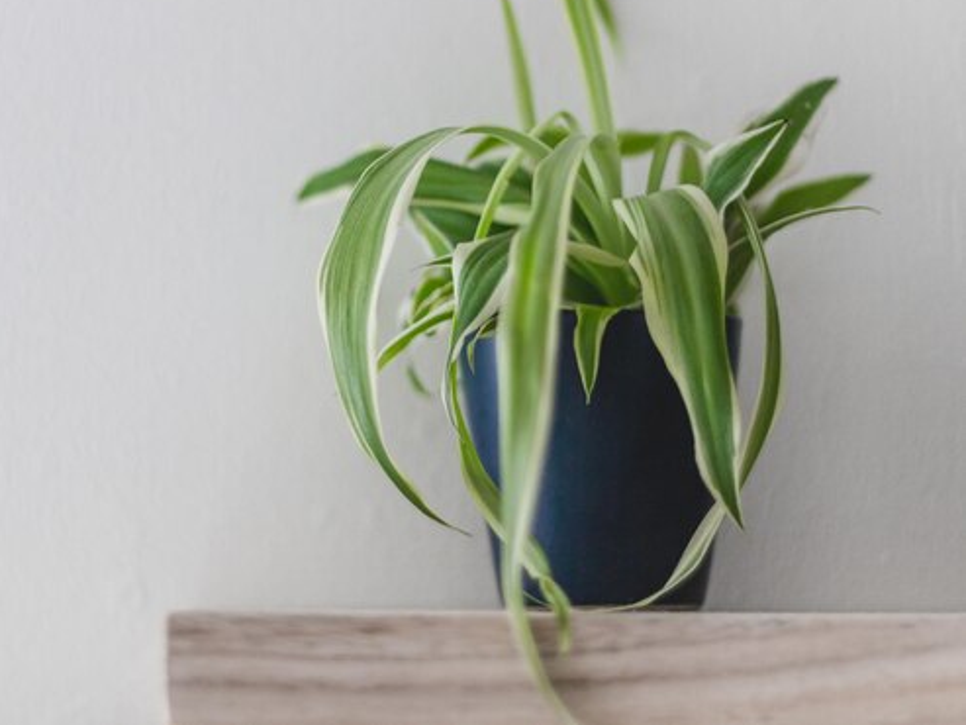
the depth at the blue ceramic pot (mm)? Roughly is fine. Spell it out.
eight hundred sixty-nine millimetres

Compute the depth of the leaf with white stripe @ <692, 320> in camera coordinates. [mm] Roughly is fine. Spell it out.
seven hundred ninety-seven millimetres

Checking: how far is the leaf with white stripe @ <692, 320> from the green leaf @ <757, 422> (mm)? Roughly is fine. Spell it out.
seventy-one millimetres

